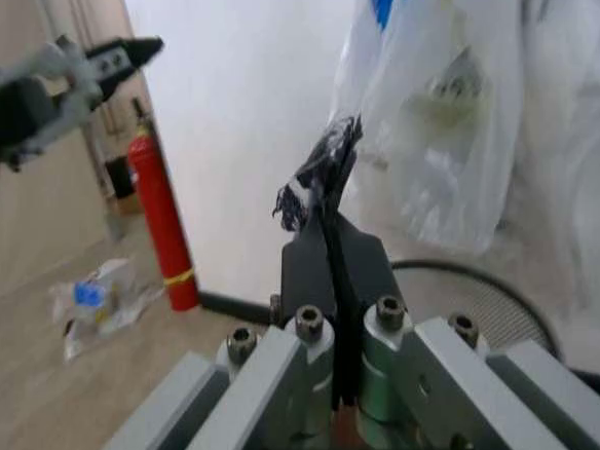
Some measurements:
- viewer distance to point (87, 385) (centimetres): 91.2
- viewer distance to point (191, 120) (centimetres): 82.7
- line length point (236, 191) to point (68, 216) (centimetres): 156.9
